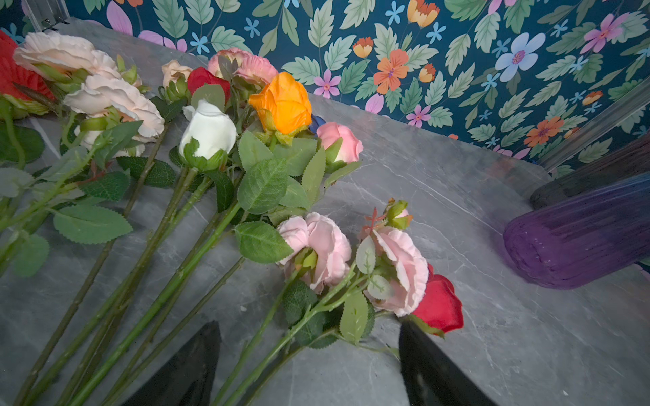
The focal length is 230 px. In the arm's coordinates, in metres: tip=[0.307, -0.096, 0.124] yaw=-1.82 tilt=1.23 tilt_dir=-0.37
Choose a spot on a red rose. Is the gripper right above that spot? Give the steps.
Red rose: at (439, 305)
Going straight down, the gripper lands at: (263, 379)
Gap right in the image ≈ 0.149 m
Gap up in the image ≈ 0.050 m
Image right, in the arm's axes = (cos(yaw), sin(yaw)) = (cos(-1.82), sin(-1.82)) = (-0.247, -0.969)
Image up, in the arm's axes = (-sin(yaw), cos(yaw)) = (0.969, -0.247)
Move = gap right · image right + gap up · image up = 0.149 · (-0.247, -0.969) + 0.050 · (0.969, -0.247) = (0.012, -0.157) m
Target = tip + move = (0.307, -0.096) + (0.012, -0.157) = (0.319, -0.253) m
Distance to move = √(0.012² + (-0.157)²) = 0.157 m
Lined up (within 0.02 m)? 0.157 ≥ 0.02, so no
